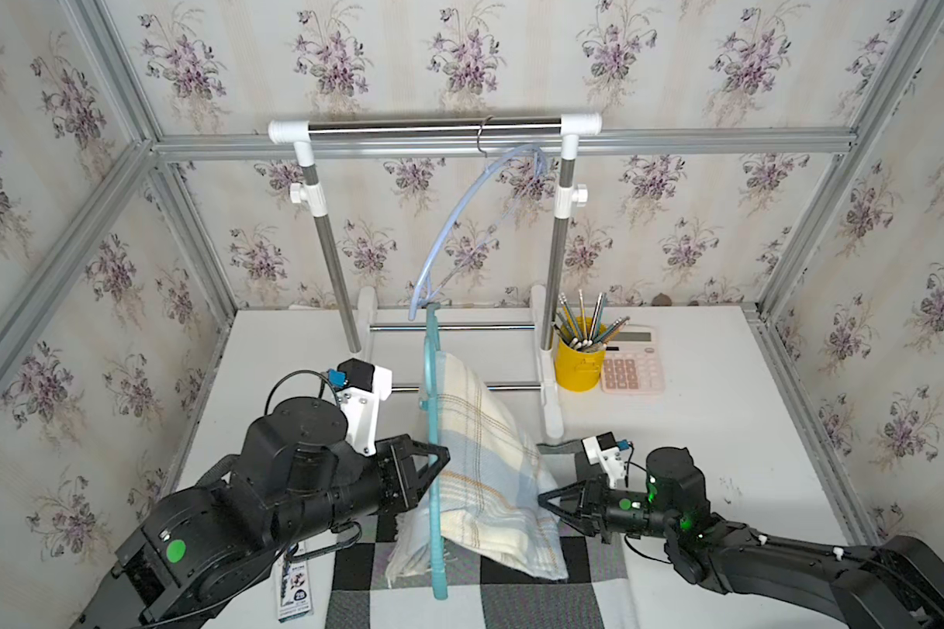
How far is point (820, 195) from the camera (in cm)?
105.7
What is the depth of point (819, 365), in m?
1.12
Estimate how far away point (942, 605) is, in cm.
47.7
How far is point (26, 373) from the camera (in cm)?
72.3
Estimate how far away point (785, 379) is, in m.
1.14
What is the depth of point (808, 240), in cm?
112.2
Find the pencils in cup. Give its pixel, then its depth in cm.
(580, 331), 106.5 cm
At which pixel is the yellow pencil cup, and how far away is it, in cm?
(575, 370), 103.7 cm
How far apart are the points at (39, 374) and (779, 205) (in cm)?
124.2
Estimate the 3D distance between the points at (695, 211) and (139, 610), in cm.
108.3
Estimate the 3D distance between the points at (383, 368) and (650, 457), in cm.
36.5
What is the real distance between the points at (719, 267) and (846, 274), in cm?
23.6
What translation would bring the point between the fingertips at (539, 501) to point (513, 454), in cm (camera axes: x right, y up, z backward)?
-3.9, 7.5, 4.1
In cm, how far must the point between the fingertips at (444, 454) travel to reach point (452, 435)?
9.5
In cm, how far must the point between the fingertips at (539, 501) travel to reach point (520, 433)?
10.1
